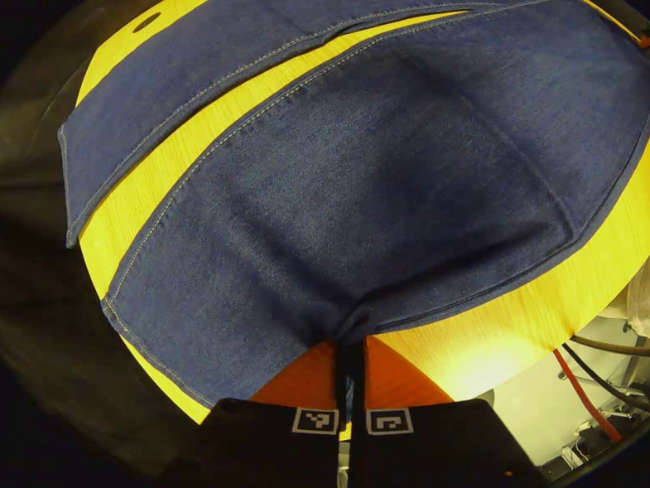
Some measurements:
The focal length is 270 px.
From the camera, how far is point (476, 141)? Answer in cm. 11.4 cm from the camera.
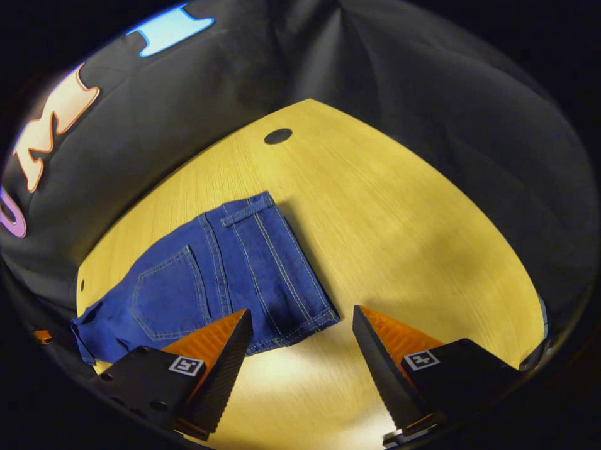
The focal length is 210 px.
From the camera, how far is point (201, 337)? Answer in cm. 9.1 cm from the camera.
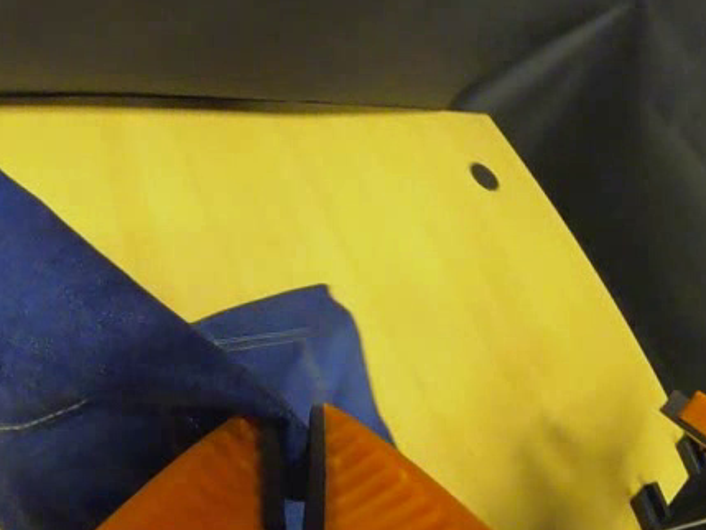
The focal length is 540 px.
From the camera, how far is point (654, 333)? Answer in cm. 94.1 cm from the camera.
